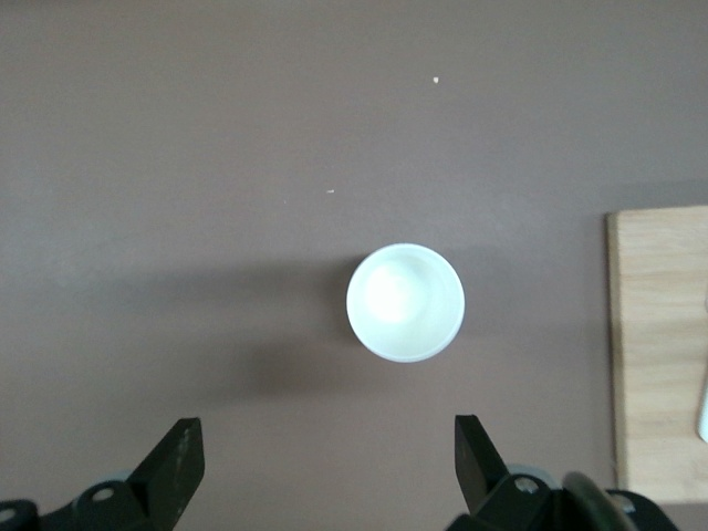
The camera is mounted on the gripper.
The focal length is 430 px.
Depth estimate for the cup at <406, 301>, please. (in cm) 34.6 cm
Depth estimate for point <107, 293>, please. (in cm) 36.2 cm
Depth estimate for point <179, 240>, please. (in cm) 36.0 cm
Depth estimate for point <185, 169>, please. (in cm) 35.8 cm
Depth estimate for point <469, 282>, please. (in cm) 35.5 cm
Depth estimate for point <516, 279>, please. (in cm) 35.4 cm
